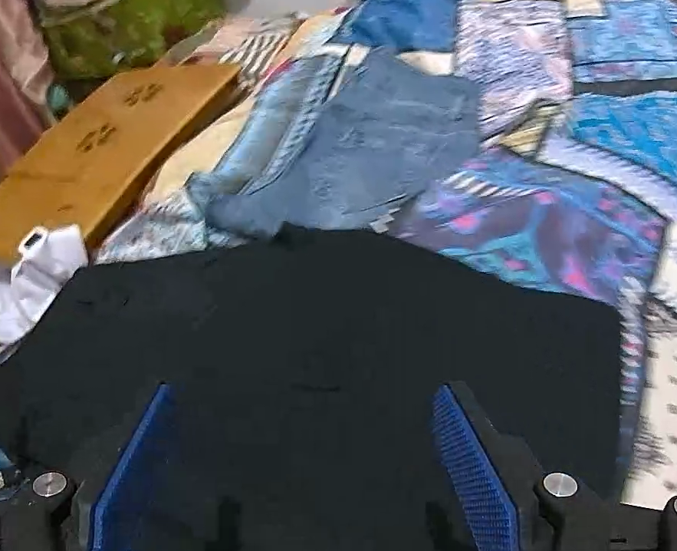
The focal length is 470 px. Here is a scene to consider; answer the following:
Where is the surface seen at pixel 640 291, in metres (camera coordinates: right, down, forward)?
(0.215, 0.012, 0.288)

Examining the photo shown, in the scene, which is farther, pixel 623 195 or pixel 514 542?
pixel 623 195

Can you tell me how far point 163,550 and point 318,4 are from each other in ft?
5.601

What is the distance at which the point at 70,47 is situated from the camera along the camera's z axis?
1.394 m

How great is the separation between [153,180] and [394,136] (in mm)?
345

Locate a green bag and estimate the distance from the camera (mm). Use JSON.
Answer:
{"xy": [130, 18], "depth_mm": 1240}

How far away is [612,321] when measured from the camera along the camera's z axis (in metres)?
0.226

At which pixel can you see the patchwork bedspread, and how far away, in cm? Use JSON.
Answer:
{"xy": [662, 134], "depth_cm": 36.3}

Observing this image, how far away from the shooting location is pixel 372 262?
0.286m

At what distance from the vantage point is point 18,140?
4.417 ft

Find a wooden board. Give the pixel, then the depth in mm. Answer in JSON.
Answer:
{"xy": [100, 150], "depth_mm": 659}

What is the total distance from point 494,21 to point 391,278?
0.542 meters

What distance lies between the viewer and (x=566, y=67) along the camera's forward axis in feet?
1.833

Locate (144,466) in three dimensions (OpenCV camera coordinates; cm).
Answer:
(-4.0, 4.0, 8.8)

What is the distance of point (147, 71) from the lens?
0.841 m

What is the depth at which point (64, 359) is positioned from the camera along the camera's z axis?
31.1 centimetres

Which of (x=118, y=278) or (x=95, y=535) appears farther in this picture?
(x=118, y=278)

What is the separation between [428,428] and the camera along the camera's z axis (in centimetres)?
20.1

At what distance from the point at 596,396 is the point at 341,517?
13.0 cm
